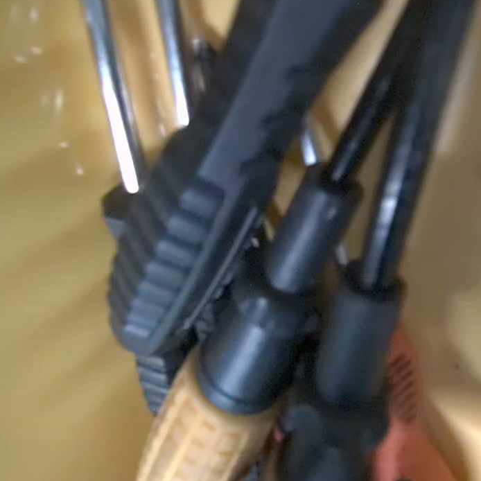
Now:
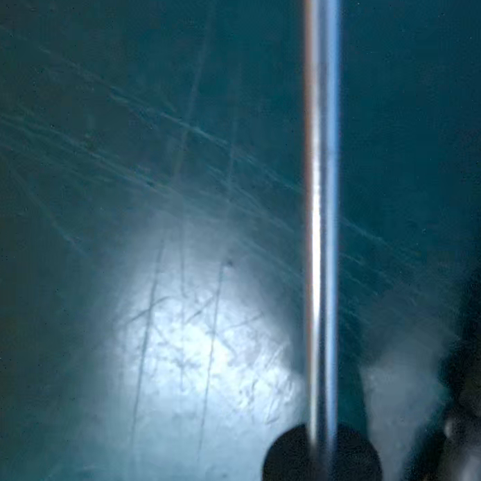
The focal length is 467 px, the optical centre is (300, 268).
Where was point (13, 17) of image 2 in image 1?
out of view
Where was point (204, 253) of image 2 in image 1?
out of view
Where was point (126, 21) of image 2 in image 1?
out of view
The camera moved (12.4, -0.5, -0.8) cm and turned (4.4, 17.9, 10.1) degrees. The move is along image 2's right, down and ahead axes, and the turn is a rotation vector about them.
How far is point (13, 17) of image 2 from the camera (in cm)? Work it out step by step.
Match in image 1: out of view, so can't triangulate
Estimated depth ≈ 9.1 cm
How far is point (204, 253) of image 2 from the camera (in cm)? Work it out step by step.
Match in image 1: out of view, so can't triangulate
Estimated depth ≈ 10.4 cm
